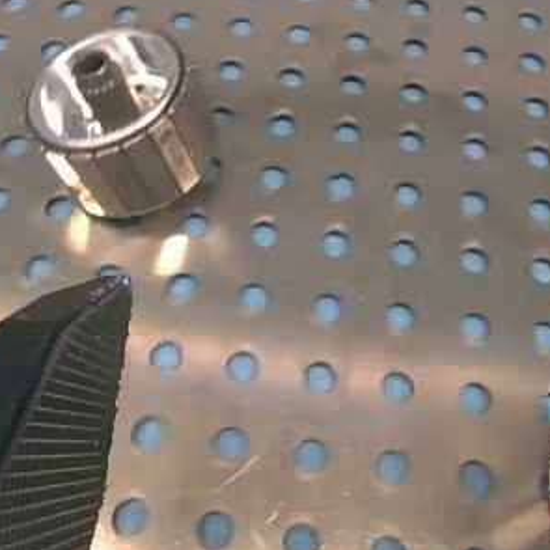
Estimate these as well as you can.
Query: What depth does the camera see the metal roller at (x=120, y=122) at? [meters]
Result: 0.150
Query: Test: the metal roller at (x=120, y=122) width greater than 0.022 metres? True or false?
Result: true
